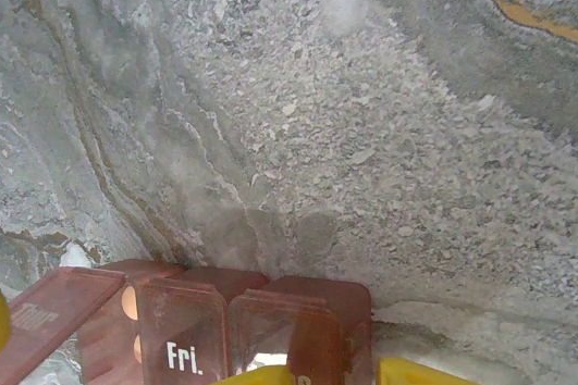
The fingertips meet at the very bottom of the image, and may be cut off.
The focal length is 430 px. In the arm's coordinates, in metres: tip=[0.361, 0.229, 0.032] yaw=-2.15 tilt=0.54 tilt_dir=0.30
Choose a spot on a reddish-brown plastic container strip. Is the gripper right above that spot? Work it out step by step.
Reddish-brown plastic container strip: pixel (186, 338)
Going straight down, the gripper lands at: (333, 379)
Gap right in the picture ≈ -0.037 m
Gap up in the picture ≈ 0.006 m
Picture right, in the arm's axes = (cos(yaw), sin(yaw)) = (cos(-2.15), sin(-2.15)) = (-0.547, -0.837)
Picture up, in the arm's axes = (-sin(yaw), cos(yaw)) = (0.837, -0.547)
Move = gap right × picture right + gap up × picture up = -0.037 × (-0.547, -0.837) + 0.006 × (0.837, -0.547) = (0.025, 0.028) m
Goal = tip + move = (0.361, 0.229) + (0.025, 0.028) = (0.386, 0.257) m
Distance to move = √(0.025² + 0.028²) = 0.038 m
Lined up (within 0.02 m)? 0.038 ≥ 0.02, so no
